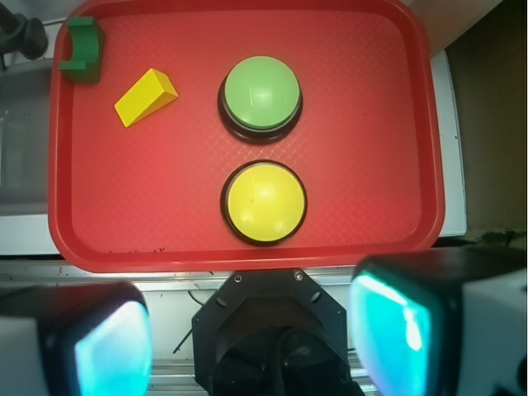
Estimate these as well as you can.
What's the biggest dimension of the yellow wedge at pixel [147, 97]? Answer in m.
0.067 m or so.
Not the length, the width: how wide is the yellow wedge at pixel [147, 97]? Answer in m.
Approximately 0.035 m.
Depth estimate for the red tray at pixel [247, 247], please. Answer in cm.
It's about 28.6 cm away.
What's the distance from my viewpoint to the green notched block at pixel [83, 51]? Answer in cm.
Around 28.3 cm.
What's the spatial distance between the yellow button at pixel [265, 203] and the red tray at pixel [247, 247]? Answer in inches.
Straight line: 2.4 in.
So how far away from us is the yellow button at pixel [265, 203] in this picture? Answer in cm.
About 25.1 cm from the camera.
